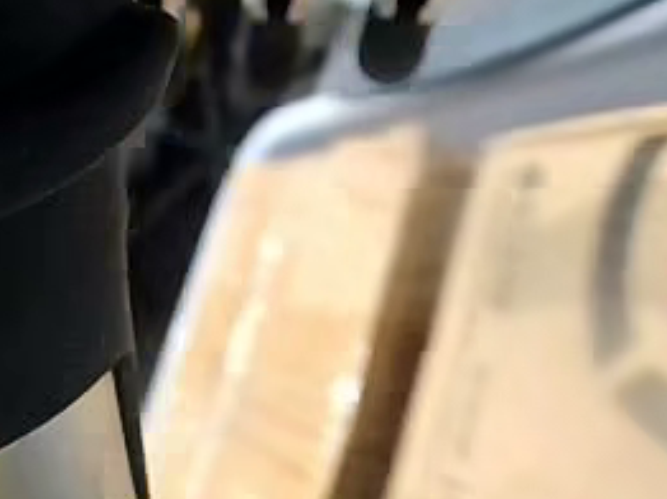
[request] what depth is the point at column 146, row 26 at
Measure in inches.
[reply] It's 2.5 inches away.
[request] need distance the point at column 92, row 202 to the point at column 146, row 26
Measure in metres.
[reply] Straight line: 0.016 metres.
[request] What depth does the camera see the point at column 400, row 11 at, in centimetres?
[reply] 14.7 centimetres.
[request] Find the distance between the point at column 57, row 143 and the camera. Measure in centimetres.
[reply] Depth: 5.4 centimetres.
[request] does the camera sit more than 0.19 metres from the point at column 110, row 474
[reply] no
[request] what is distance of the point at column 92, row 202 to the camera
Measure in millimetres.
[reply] Maybe 63 millimetres.
